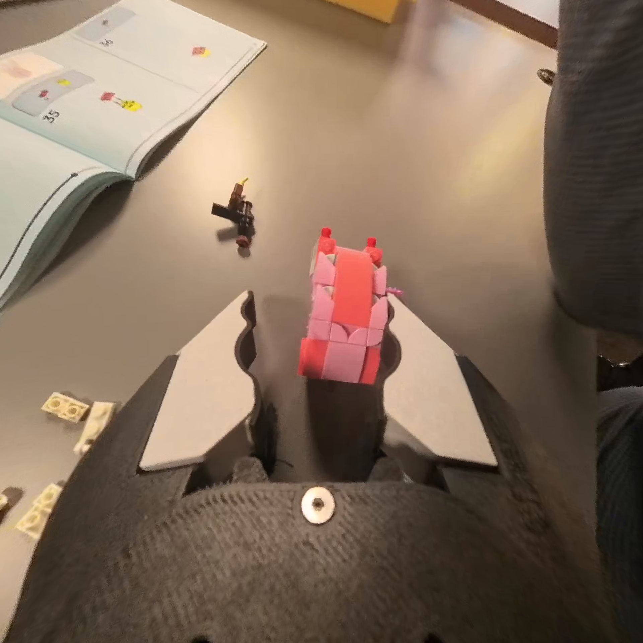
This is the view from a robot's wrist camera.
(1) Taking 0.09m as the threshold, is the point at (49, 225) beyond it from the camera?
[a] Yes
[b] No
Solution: [a]
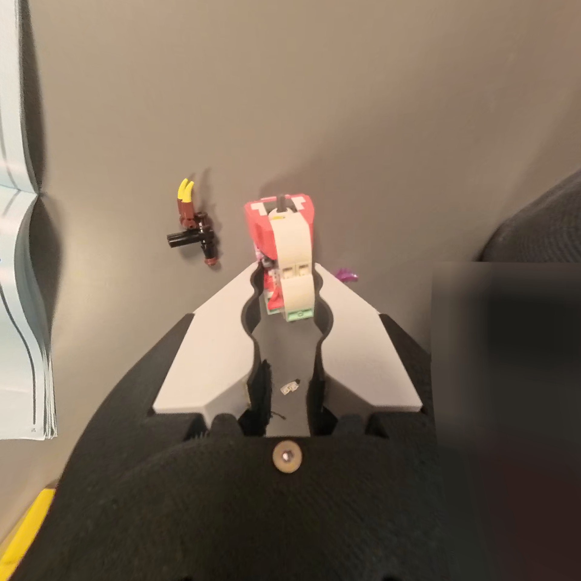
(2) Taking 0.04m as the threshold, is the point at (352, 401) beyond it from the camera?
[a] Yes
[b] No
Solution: [a]
